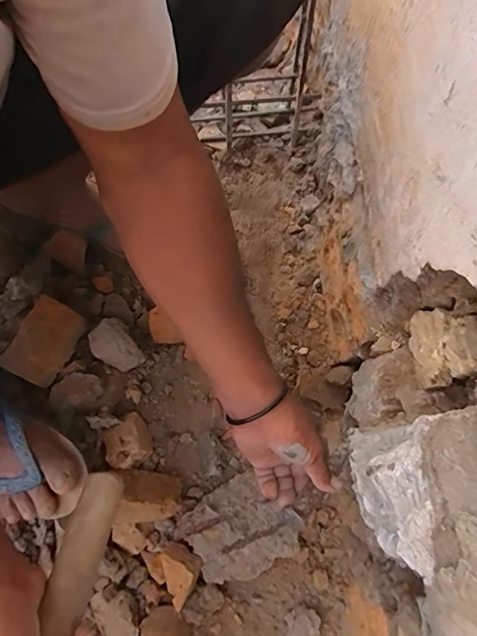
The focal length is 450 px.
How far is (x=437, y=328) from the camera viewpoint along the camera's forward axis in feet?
1.30

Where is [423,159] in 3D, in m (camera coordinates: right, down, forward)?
(0.141, -0.122, 0.350)

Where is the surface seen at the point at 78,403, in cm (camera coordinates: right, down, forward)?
(-21.2, 11.3, 58.1)

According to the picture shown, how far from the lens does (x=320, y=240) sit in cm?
71.4

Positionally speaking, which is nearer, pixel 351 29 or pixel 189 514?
pixel 351 29

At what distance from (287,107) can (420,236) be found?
496mm

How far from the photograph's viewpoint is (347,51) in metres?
0.52

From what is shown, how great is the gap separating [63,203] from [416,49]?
1.531 feet

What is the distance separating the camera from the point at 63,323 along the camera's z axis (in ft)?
1.90

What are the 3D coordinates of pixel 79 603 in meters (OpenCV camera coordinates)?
(-0.108, 0.193, 0.296)

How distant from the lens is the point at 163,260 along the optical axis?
367 mm

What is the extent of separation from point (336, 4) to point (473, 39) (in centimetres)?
35.9

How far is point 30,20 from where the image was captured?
222 millimetres

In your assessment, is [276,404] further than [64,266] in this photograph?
No

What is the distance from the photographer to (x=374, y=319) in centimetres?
49.9

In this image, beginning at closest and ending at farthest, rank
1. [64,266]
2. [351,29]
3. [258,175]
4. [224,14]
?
1. [224,14]
2. [351,29]
3. [64,266]
4. [258,175]

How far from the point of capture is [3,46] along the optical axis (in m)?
0.22

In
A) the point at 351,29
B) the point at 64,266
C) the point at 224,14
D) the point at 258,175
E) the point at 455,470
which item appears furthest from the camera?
the point at 258,175

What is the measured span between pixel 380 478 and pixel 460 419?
103 millimetres

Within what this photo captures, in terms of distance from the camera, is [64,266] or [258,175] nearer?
[64,266]

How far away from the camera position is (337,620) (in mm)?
584

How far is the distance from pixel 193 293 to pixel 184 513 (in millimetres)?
366

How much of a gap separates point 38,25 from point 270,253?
532mm
